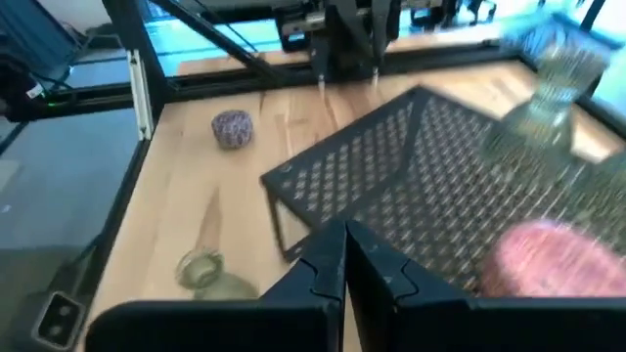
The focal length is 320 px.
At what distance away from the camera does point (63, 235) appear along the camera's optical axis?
58.31 inches

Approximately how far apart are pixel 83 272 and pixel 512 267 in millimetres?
410

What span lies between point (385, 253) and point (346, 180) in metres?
0.180

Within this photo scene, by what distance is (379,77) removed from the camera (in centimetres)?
63.4

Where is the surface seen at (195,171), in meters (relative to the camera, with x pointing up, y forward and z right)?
(0.010, 0.478, -0.185)

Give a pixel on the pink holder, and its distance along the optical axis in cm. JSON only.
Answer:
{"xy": [548, 258], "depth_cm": 15.7}

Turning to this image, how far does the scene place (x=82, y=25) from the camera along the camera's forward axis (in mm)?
3047

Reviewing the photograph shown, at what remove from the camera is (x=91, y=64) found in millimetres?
2696

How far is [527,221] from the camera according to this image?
217mm

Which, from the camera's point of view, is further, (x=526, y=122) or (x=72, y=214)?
(x=72, y=214)

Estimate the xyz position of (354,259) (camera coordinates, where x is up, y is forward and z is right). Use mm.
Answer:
(-22, 85, 10)

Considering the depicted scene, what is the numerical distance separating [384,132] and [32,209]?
6.642ft

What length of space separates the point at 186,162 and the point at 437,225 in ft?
1.308

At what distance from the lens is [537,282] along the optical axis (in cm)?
15.0

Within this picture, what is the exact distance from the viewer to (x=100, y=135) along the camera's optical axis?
79.65 inches

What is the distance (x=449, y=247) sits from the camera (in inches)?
8.17

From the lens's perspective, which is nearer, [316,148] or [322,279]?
[322,279]

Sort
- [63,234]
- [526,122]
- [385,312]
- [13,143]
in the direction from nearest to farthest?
[385,312] → [526,122] → [63,234] → [13,143]
